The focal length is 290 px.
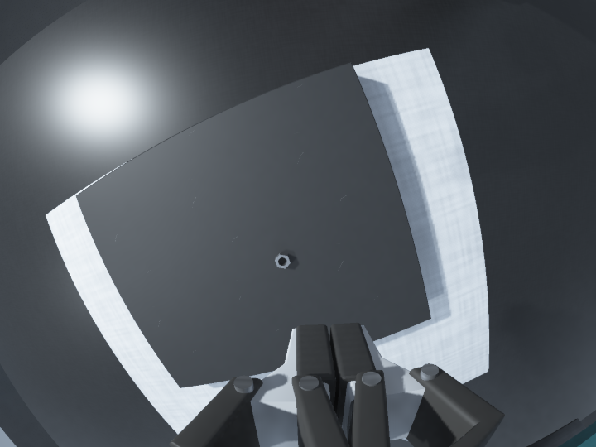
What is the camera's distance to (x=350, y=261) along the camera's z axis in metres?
0.204

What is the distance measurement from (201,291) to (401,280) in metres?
0.154

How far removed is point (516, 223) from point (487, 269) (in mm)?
54

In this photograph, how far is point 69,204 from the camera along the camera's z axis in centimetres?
22.7

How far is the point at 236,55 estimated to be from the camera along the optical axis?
0.646 ft

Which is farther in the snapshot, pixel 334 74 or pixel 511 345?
pixel 511 345

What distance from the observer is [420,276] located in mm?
205

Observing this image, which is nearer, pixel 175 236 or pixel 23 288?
pixel 175 236

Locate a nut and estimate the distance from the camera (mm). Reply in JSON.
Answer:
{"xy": [281, 264], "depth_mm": 202}

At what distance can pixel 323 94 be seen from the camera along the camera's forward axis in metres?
0.178

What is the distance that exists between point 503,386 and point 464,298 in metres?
0.184

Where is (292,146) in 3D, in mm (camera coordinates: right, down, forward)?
(-4, -51, 186)

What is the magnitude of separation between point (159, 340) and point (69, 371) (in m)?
0.235

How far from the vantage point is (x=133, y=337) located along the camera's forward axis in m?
0.258

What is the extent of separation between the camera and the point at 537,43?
0.179m

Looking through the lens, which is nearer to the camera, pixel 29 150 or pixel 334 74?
pixel 334 74

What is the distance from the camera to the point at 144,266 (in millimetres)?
209

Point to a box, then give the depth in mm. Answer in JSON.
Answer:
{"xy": [250, 208], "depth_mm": 196}

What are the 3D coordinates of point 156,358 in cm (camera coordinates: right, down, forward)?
(-15.3, 14.5, 26.3)
